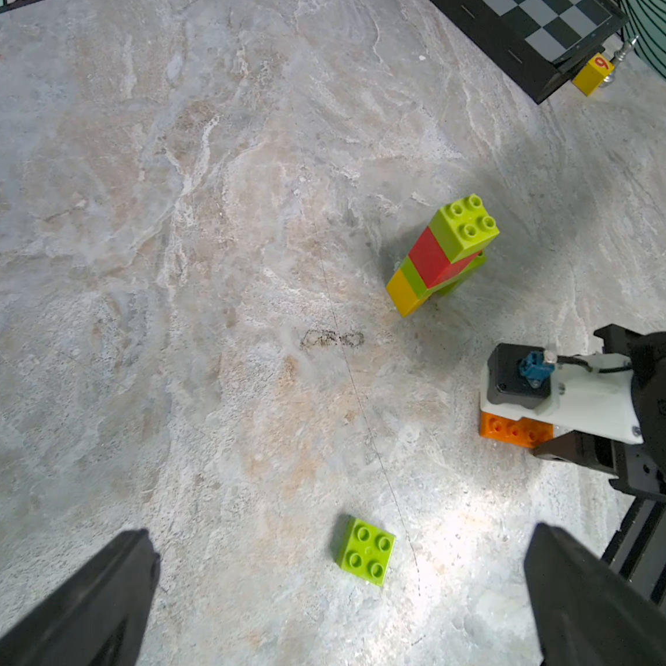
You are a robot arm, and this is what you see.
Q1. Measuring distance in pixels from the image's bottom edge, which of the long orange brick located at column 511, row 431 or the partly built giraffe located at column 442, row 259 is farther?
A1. the partly built giraffe

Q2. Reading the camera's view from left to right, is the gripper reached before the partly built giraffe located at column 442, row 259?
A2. yes

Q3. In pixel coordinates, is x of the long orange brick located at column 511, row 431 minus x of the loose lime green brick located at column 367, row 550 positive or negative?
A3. positive

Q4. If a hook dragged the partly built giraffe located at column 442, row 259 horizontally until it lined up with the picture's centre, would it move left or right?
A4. left

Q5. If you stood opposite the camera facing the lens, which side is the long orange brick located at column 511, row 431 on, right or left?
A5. left

